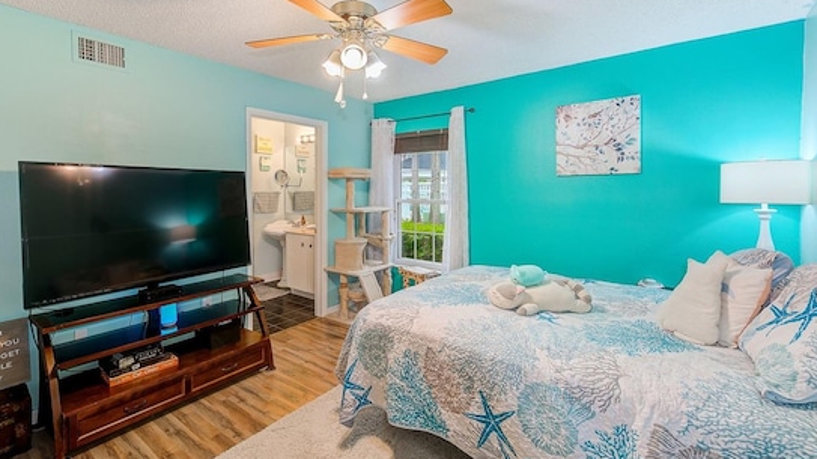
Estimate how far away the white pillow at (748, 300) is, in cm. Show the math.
Edge pixels: (745, 265), (734, 348)
True span ≈ 36.3 cm
Span in pixels = √((745 - 734)² + (348 - 265)²) = 84 px
Focal length ≈ 360 px
Depth = focal length · true span / span in pixels = 360 · 36.3 / 84 = 155.6 cm
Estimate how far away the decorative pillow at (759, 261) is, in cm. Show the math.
Edge pixels: (733, 252), (771, 301)
True span ≈ 30.3 cm
Span in pixels = √((771 - 733)² + (301 - 252)²) = 62 px
Depth = focal length · true span / span in pixels = 360 · 30.3 / 62 = 175.9 cm
